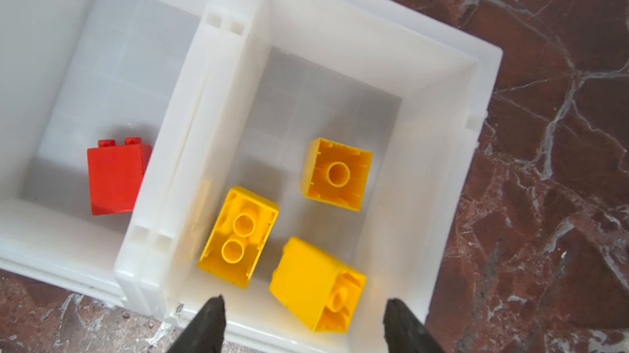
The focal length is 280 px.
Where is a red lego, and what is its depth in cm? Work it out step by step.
Pixel: (118, 164)
Edges: (118, 146), (123, 212)
Span in pixels = √((123 - 118)² + (212 - 146)²) = 66 px
Actual span ≈ 3.8 cm
Depth = focal length × actual span / span in pixels = 280 × 3.8 / 66 = 16.1 cm
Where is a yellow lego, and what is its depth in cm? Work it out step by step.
Pixel: (315, 285)
Edges: (275, 269), (355, 309)
Span in pixels = √((355 - 275)² + (309 - 269)²) = 89 px
Actual span ≈ 5.1 cm
Depth = focal length × actual span / span in pixels = 280 × 5.1 / 89 = 16.0 cm
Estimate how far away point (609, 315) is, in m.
0.215
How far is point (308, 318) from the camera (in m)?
0.157
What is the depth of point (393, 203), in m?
0.164
